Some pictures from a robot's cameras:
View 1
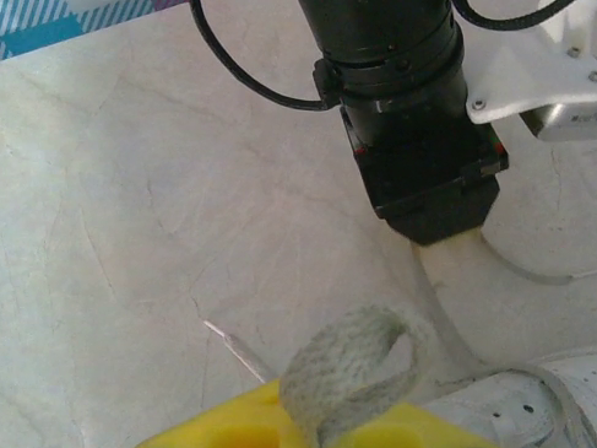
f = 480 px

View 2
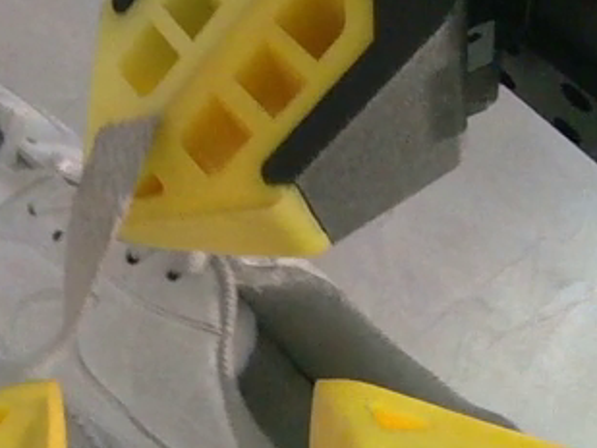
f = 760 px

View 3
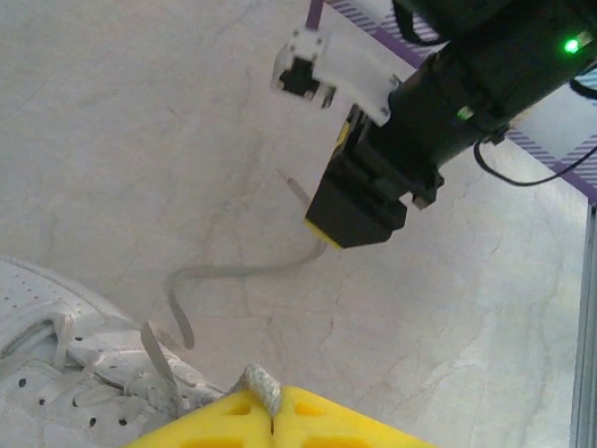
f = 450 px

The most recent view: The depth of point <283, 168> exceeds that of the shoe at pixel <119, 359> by 22.5 cm.
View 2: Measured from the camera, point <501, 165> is 44.6 cm away.
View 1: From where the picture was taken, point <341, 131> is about 37.3 cm away.
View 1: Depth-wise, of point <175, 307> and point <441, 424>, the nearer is point <441, 424>.
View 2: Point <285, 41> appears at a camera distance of 11.0 cm.
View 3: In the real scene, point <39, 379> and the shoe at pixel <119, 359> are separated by 3.7 cm, point to point.
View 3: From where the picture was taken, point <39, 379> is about 18.9 cm away.
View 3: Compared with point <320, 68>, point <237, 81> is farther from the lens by 21.8 cm.
